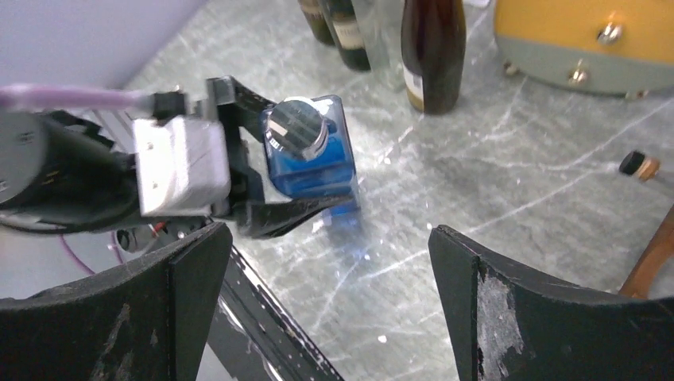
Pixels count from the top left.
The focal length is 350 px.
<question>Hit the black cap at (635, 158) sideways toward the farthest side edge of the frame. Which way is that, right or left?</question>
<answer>left</answer>
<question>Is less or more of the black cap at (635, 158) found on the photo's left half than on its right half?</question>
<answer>less</answer>
